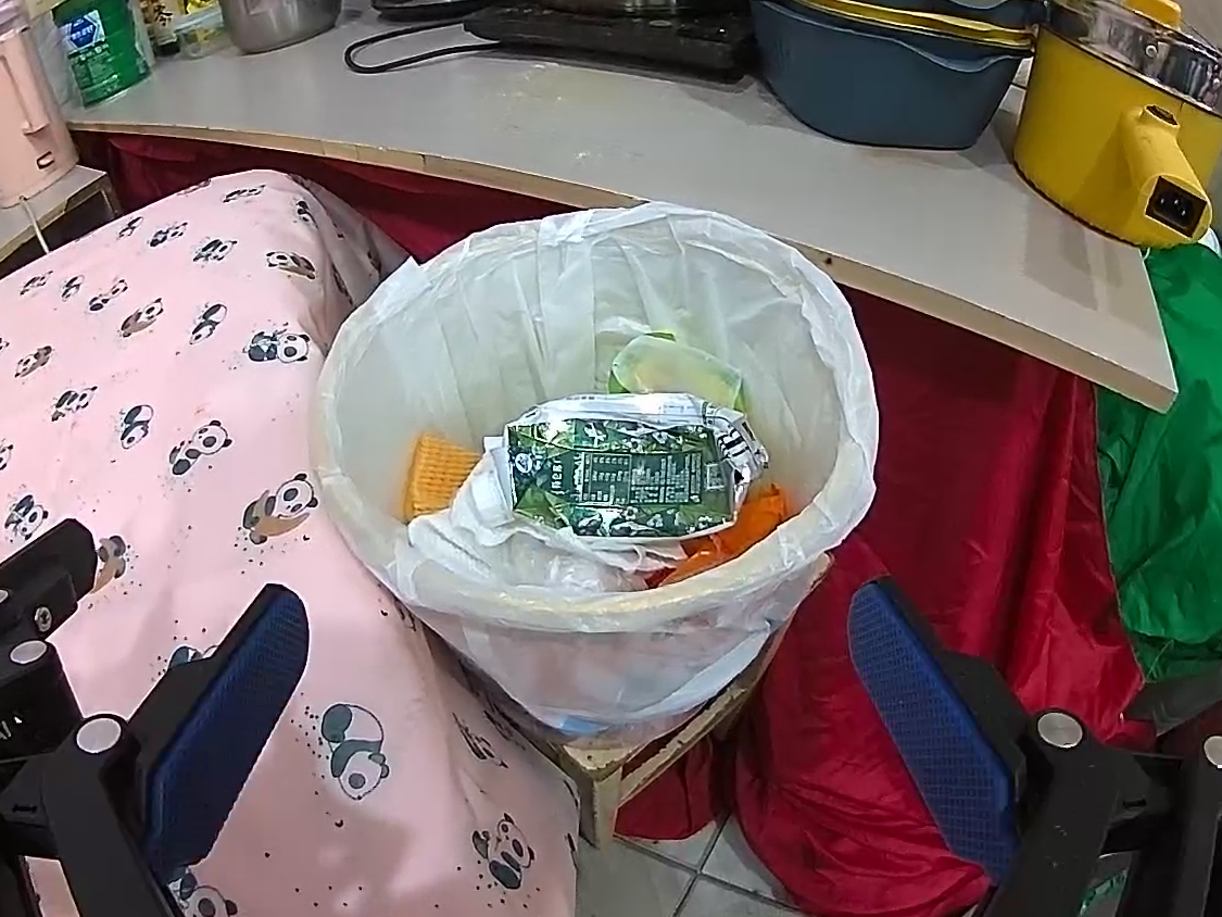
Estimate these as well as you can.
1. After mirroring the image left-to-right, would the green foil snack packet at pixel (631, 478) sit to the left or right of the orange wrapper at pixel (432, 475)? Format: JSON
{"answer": "left"}
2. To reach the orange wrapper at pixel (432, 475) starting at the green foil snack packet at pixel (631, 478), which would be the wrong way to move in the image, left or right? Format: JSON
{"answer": "right"}
